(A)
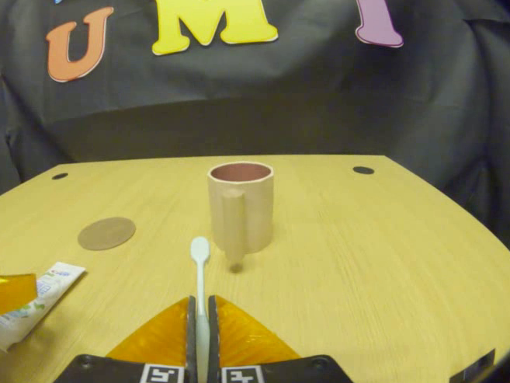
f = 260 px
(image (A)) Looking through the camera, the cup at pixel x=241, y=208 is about 23 cm away.
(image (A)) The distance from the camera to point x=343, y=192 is 44 cm.
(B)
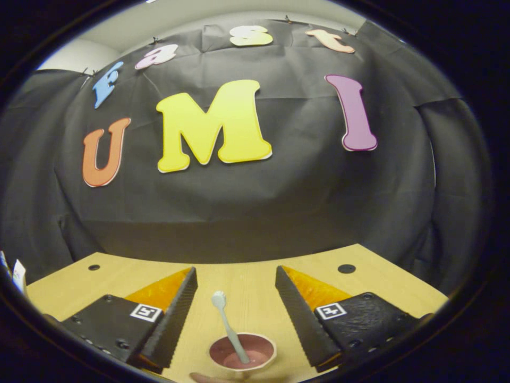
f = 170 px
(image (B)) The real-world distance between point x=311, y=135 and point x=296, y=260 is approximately 42 cm.
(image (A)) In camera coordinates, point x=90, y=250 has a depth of 27 cm.
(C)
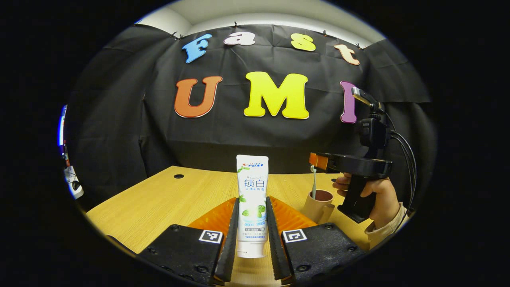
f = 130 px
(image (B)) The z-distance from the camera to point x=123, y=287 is 28 cm.
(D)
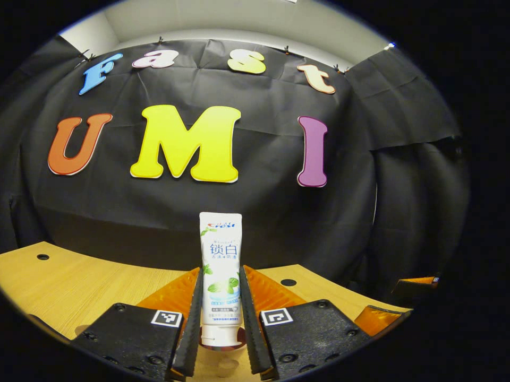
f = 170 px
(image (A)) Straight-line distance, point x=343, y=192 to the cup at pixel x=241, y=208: 28 cm.
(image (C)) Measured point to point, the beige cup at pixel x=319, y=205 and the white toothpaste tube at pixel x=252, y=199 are 21 cm apart.
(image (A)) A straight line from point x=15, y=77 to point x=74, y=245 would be 78 cm long.
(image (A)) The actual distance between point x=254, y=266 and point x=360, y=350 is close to 15 cm.
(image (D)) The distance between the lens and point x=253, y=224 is 53 cm.
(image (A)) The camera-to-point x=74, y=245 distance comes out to 28 cm.
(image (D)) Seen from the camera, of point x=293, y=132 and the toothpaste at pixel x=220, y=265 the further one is point x=293, y=132.
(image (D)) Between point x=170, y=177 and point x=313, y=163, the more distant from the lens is point x=313, y=163.
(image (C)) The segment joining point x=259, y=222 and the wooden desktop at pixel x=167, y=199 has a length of 38 cm.
